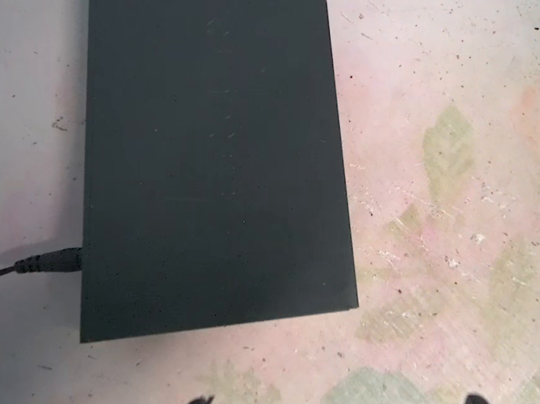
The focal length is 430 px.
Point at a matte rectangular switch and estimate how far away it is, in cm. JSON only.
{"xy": [214, 136], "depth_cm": 17.5}
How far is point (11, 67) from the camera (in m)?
0.19
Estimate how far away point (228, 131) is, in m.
0.18
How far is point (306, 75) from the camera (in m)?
0.19
